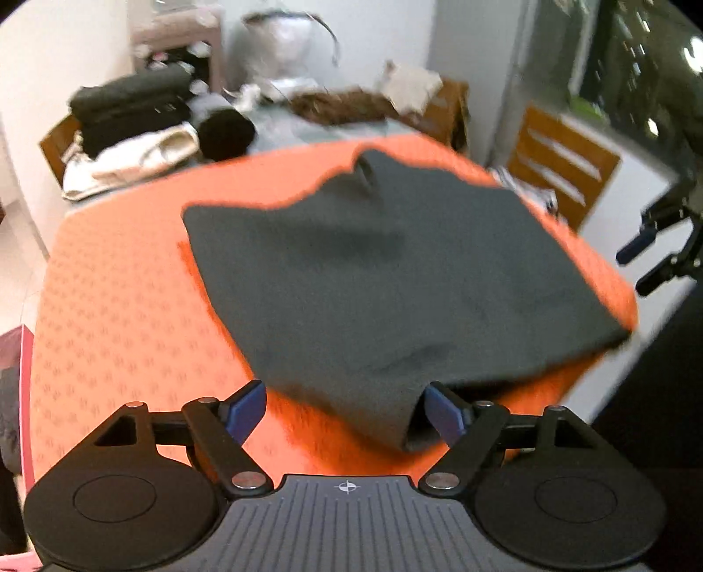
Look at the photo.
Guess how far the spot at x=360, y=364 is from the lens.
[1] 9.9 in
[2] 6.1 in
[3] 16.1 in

1

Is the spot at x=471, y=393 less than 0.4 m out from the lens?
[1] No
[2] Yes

2

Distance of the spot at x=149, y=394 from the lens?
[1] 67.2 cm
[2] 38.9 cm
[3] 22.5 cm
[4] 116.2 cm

3

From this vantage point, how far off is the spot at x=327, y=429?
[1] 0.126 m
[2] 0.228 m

2

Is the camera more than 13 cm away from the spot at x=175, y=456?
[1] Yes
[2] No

1

